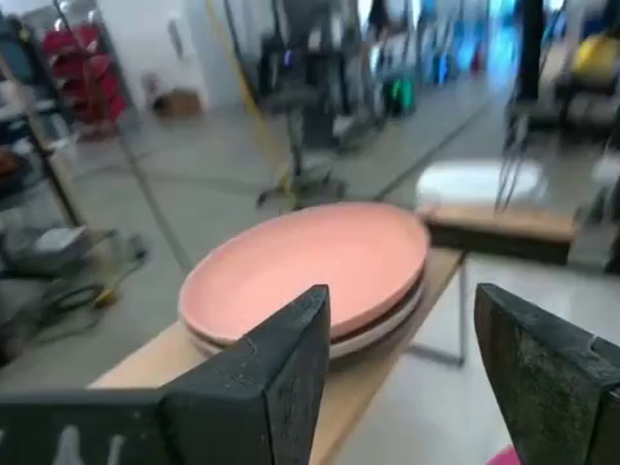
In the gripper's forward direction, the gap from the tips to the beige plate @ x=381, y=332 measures 6 in.
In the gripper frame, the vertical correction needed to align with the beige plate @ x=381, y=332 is 4 in down.
